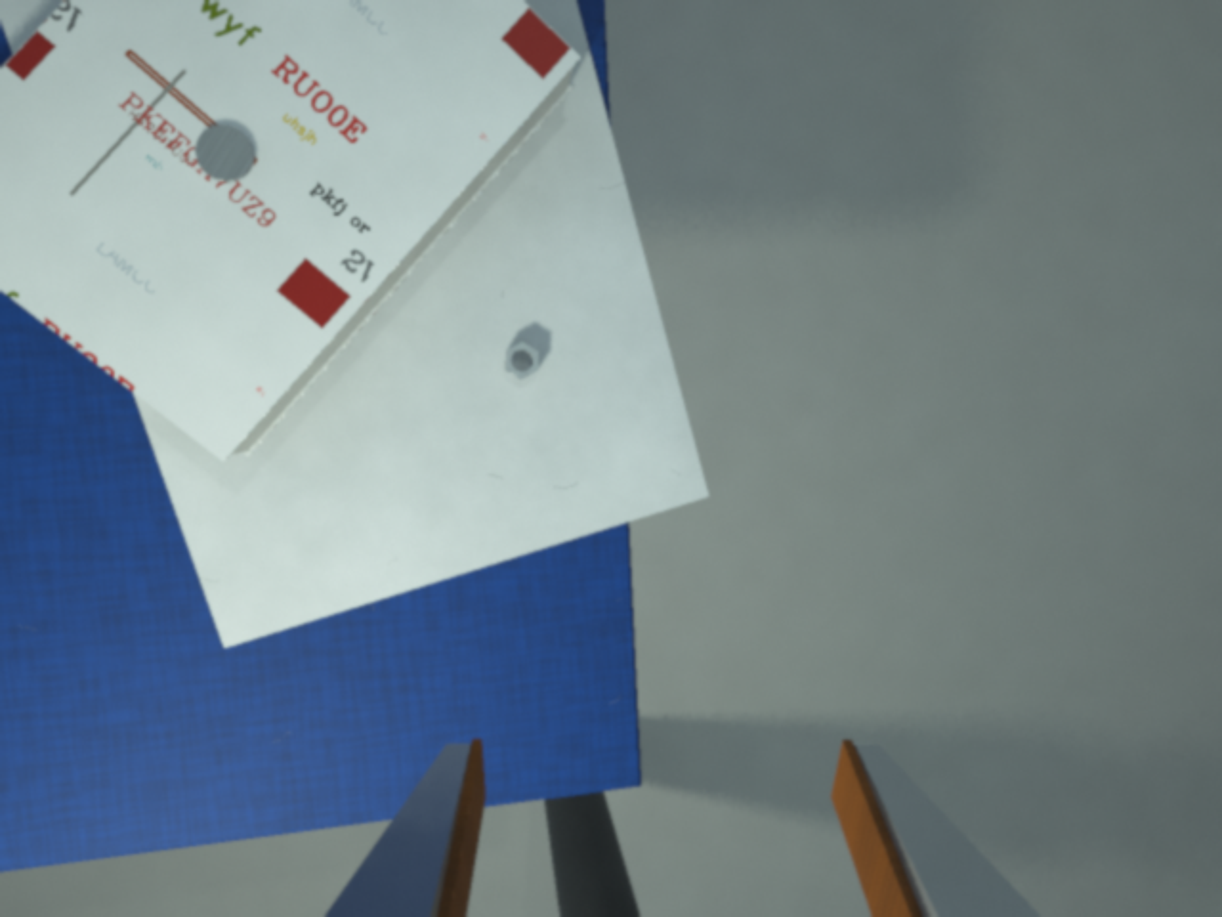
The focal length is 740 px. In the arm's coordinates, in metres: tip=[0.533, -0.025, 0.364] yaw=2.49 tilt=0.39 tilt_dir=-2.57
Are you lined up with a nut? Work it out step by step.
Nut: at (522, 348)
Going straight down, the gripper lands at: (536, 502)
Offset right in the image ≈ -0.008 m
Offset up in the image ≈ 0.078 m
Image right, in the arm's axes = (cos(yaw), sin(yaw)) = (cos(2.49), sin(2.49)) = (-0.795, 0.606)
Image up, in the arm's axes = (-sin(yaw), cos(yaw)) = (-0.606, -0.795)
Move = offset right × image right + offset up × image up = -0.008 × (-0.795, 0.606) + 0.078 × (-0.606, -0.795) = (-0.041, -0.067) m
Target = tip + move = (0.533, -0.025) + (-0.041, -0.067) = (0.492, -0.092) m
Length of the move = √((-0.041)² + (-0.067)²) = 0.079 m
Lined up (within 0.02 m)? 0.079 ≥ 0.02, so no
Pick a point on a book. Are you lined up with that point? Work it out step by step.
Book: at (270, 239)
Going straight down, the gripper lands at: (536, 502)
Offset right in the image ≈ -0.118 m
Offset up in the image ≈ 0.120 m
Image right, in the arm's axes = (cos(yaw), sin(yaw)) = (cos(2.49), sin(2.49)) = (-0.795, 0.606)
Image up, in the arm's axes = (-sin(yaw), cos(yaw)) = (-0.606, -0.795)
Move = offset right × image right + offset up × image up = -0.118 × (-0.795, 0.606) + 0.120 × (-0.606, -0.795) = (0.021, -0.167) m
Target = tip + move = (0.533, -0.025) + (0.021, -0.167) = (0.554, -0.192) m
Length of the move = √(0.021² + (-0.167)²) = 0.168 m
Lined up (within 0.02 m)? 0.168 ≥ 0.02, so no
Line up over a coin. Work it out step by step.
Coin: at (224, 153)
Going straight down, the gripper lands at: (536, 502)
Offset right in the image ≈ -0.135 m
Offset up in the image ≈ 0.155 m
Image right, in the arm's axes = (cos(yaw), sin(yaw)) = (cos(2.49), sin(2.49)) = (-0.795, 0.606)
Image up, in the arm's axes = (-sin(yaw), cos(yaw)) = (-0.606, -0.795)
Move = offset right × image right + offset up × image up = -0.135 × (-0.795, 0.606) + 0.155 × (-0.606, -0.795) = (0.013, -0.205) m
Target = tip + move = (0.533, -0.025) + (0.013, -0.205) = (0.546, -0.230) m
Length of the move = √(0.013² + (-0.205)²) = 0.205 m
Lined up before the move (within 0.02 m)? 0.205 ≥ 0.02, so no
